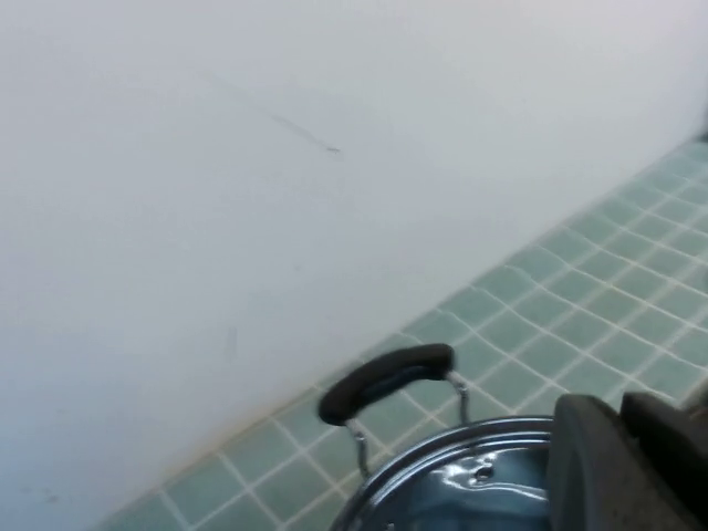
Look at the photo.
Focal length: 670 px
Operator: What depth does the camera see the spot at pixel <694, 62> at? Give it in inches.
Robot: 34.5 in
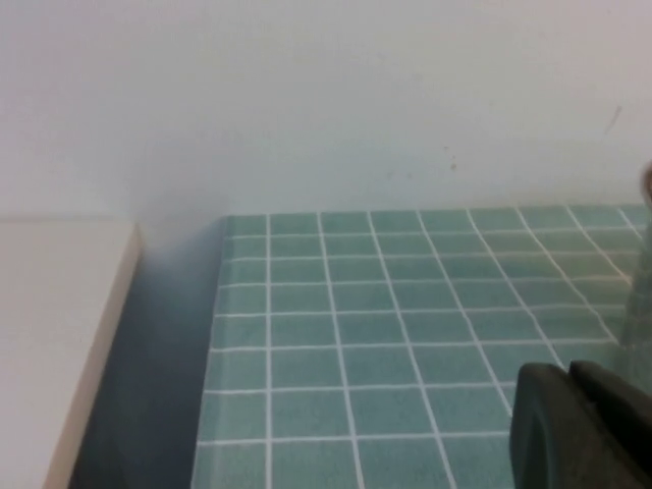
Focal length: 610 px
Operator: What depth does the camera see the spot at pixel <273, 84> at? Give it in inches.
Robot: 22.0 in
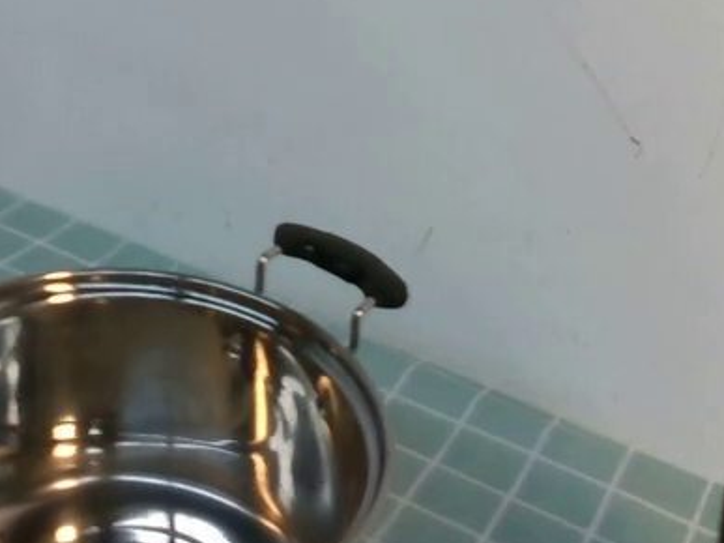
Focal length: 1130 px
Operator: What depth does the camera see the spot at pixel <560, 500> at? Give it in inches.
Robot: 26.6 in
